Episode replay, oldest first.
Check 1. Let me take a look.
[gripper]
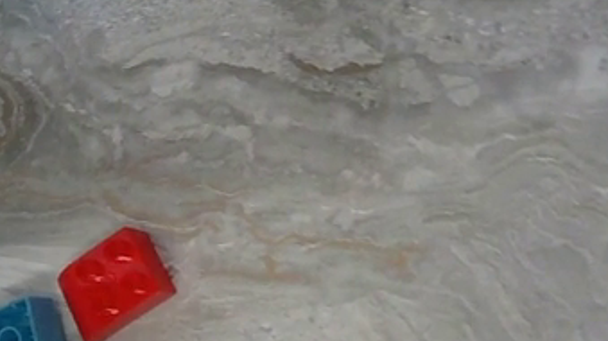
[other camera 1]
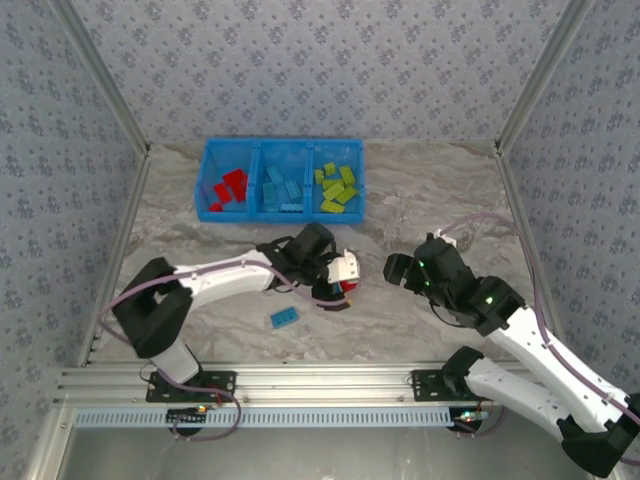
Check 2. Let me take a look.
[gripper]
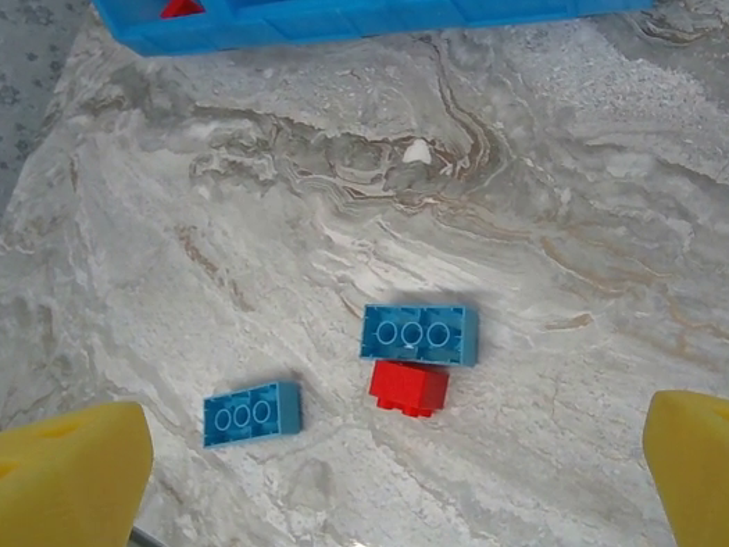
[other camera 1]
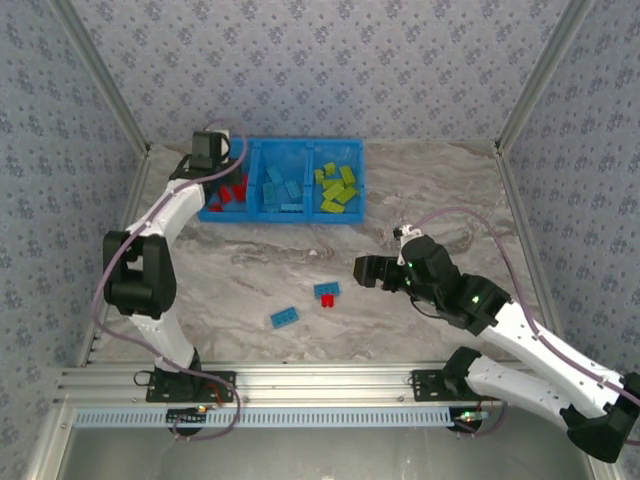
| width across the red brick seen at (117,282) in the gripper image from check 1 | 4.4 cm |
